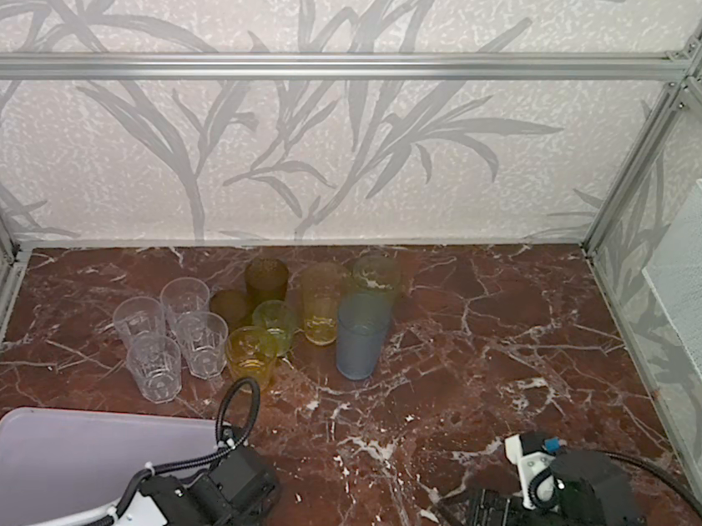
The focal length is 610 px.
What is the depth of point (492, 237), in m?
1.287
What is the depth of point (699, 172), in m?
0.992
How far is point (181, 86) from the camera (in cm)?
101.6
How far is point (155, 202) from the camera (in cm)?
120.7
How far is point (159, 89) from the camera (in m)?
1.025
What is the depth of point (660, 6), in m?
0.920
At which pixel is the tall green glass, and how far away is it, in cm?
(379, 269), 122.6 cm
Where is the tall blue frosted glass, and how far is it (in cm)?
(362, 331), 100.0 cm
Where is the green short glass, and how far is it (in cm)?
(275, 320), 106.3 cm
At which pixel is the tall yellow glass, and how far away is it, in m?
(320, 298), 1.014 m
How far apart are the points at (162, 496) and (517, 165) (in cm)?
90.1
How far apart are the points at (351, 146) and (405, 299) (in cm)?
30.1
